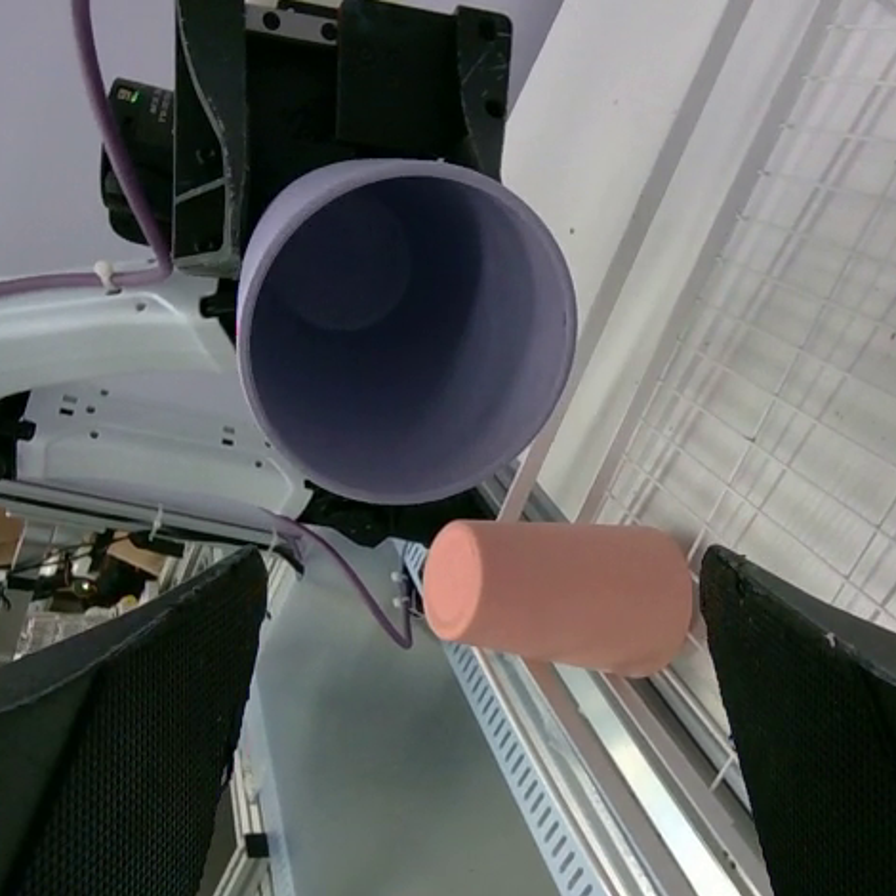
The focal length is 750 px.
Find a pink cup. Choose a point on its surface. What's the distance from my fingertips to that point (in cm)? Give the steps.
Where the fingertips would meet: pixel (480, 563), depth ≈ 14.9 cm
Pink cup: pixel (584, 595), depth ≈ 38.2 cm
Ahead = object depth − fingertip depth = 38.2 − 14.9 = 23.3 cm
Right of the fingertips ≈ 5.0 cm
Down from the fingertips ≈ 4.9 cm
Total distance = √(ahead² + right² + down²) = √(23.3² + 5.0² + 4.9²) = 24.3 cm
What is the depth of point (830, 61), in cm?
44.3
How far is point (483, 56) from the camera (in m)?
0.260
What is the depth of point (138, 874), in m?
0.094
